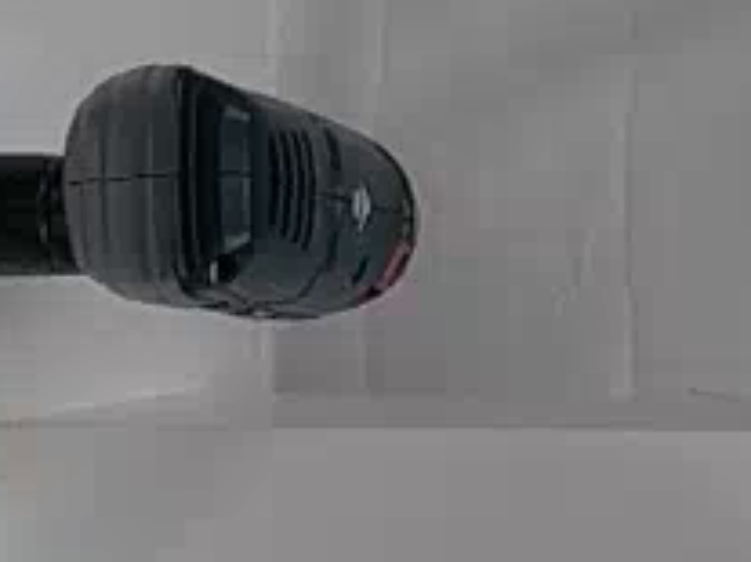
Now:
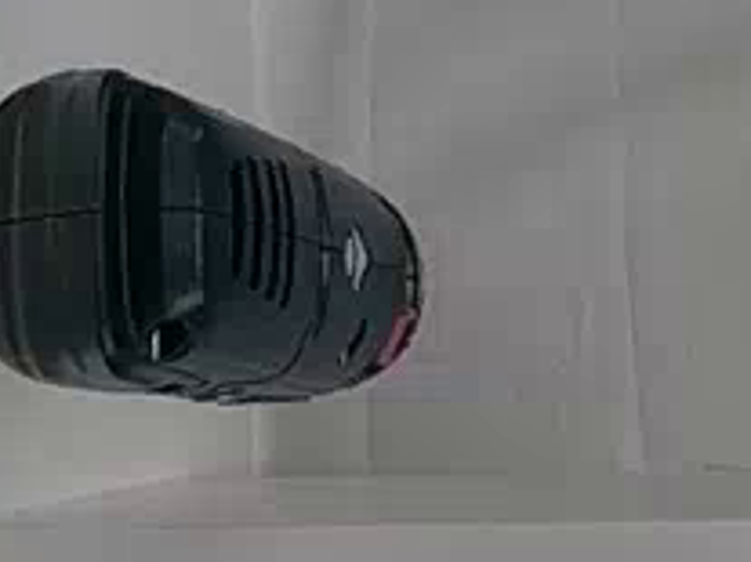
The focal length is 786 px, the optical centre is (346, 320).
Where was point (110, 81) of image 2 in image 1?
[181, 75]
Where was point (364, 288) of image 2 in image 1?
[367, 229]
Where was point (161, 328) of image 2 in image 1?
[218, 260]
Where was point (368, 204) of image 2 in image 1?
[372, 158]
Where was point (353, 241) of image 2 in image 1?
[360, 192]
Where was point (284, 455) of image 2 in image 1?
[293, 380]
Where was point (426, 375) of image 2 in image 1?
[428, 306]
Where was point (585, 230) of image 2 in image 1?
[586, 167]
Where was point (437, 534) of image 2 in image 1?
[424, 436]
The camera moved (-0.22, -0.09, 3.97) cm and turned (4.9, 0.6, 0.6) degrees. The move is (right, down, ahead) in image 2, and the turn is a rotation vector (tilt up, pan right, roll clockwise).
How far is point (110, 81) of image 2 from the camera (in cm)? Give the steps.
Match in image 1: (181, 75)
Lens distortion: small
With the camera's turn undone = (181, 75) rotated by (-4.9, -0.6, -0.6) degrees = (174, 148)
Shift in y = 148 − 81 = 67 px
Pixels from centre = 148 − 320 = -172 px
Depth = (focal length × move down − pixels from centre × move ahead) ÷ shift = (786 × (-0.09) − (-172) × 3.97) ÷ 67 = (-70.74 − (-682.84)) ÷ 67 = 612.1 ÷ 67 = 9.1 cm
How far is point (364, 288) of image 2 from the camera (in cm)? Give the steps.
Match in image 1: (367, 229)
Lens distortion: small
With the camera's turn undone = (367, 229) rotated by (-4.9, -0.6, -0.6) degrees = (358, 296)
Shift in y = 296 − 288 = 8 px, too small to triangulate
Depth by eye ≈ 13.6 cm
